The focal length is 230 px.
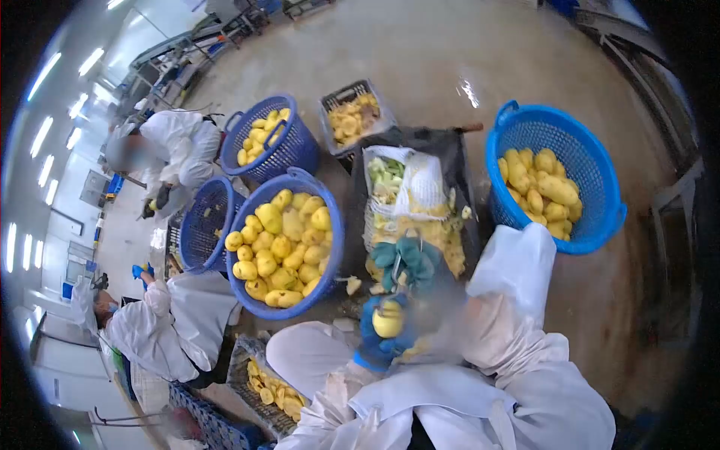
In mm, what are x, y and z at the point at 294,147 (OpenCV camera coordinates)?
(-271, -343, 888)

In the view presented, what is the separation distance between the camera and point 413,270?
0.287 m

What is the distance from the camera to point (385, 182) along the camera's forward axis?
72.5cm

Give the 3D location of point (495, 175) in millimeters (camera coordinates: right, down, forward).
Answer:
(336, -134, 489)

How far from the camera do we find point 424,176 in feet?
2.130

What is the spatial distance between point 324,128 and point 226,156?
0.500 meters

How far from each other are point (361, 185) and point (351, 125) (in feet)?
1.088

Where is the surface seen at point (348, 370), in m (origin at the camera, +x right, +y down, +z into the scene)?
(-0.021, 0.244, 0.350)

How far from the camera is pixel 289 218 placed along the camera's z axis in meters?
0.757

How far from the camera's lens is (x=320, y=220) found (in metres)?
0.672

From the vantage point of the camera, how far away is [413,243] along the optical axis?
0.298 meters

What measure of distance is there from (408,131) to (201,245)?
1.122 m

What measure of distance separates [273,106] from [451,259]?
1.064 meters

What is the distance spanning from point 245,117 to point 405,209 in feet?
3.071

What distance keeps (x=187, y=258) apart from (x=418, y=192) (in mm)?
1167

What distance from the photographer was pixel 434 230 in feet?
2.224

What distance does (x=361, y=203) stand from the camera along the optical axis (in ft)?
2.407

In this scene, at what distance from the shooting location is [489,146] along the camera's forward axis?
510 millimetres
